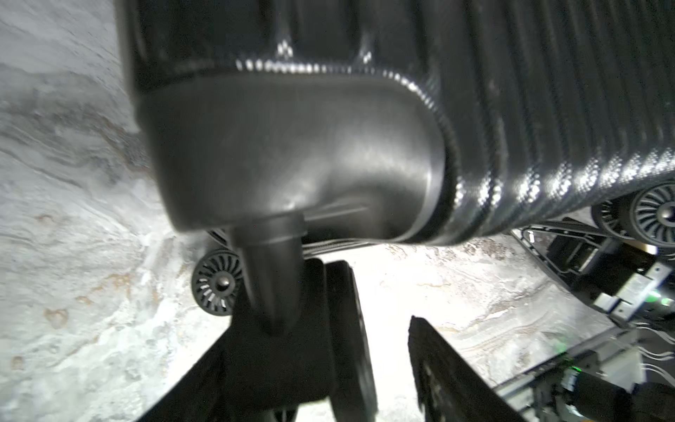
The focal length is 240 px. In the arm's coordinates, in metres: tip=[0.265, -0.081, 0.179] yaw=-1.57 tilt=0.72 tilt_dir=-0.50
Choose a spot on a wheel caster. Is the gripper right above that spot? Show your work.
Wheel caster: pixel (216, 276)
Where the gripper would land: (272, 276)
Gap right in the picture ≈ -0.052 m
Gap up in the picture ≈ 0.007 m
Picture right, in the arm's axes = (cos(yaw), sin(yaw)) = (cos(-1.57), sin(-1.57)) = (0.001, -1.000)
Picture up, in the arm's axes = (-sin(yaw), cos(yaw)) = (1.000, 0.001)
Move = gap right × picture right + gap up × picture up = -0.052 × (0.001, -1.000) + 0.007 × (1.000, 0.001) = (0.007, 0.052) m
Target = tip + move = (0.265, -0.081) + (0.007, 0.052) = (0.272, -0.029) m
Length of the move = √(0.007² + 0.052²) = 0.052 m
Lined up (within 0.02 m)? 0.052 ≥ 0.02, so no
